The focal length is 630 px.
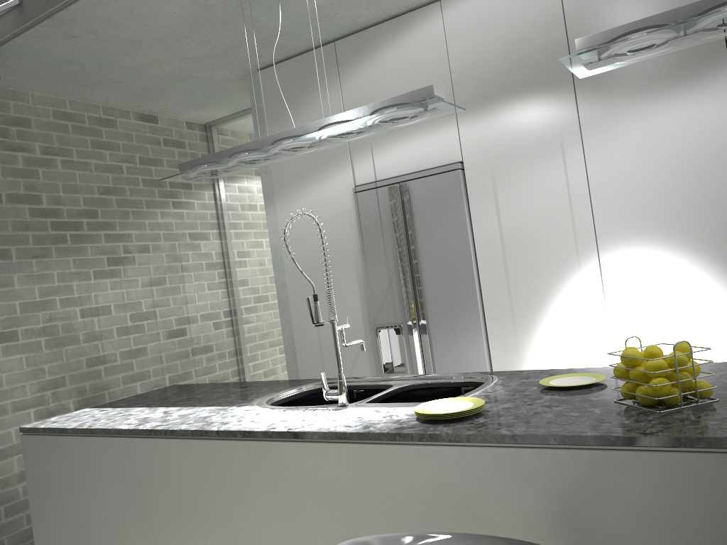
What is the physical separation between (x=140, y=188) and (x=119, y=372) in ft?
4.69

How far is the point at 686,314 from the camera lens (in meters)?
3.09

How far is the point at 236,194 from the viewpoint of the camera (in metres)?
5.47

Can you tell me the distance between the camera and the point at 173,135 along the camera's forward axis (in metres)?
5.29

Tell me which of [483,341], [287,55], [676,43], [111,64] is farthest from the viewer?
[287,55]

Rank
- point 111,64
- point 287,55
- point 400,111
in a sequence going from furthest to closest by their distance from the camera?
point 287,55
point 111,64
point 400,111

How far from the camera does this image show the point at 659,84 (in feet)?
10.1

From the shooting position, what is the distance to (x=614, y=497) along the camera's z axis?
149 centimetres

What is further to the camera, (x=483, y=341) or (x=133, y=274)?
(x=133, y=274)

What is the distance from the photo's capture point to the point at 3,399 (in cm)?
388

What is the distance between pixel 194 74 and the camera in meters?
4.38

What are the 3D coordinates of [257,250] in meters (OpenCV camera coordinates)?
(-0.91, -0.19, 5.39)

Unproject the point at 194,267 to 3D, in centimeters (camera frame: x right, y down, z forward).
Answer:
(-143, -4, 530)

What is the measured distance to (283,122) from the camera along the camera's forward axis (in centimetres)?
434

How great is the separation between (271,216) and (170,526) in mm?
2494

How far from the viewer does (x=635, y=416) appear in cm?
163

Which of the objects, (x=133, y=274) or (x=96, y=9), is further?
(x=133, y=274)

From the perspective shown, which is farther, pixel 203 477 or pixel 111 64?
pixel 111 64

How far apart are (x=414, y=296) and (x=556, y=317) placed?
2.80ft

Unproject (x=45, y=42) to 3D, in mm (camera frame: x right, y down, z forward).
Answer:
(-1795, -1299, 3549)

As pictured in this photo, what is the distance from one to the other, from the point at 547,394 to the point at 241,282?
387cm

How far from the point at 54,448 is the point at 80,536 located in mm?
383

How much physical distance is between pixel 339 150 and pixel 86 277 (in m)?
2.01
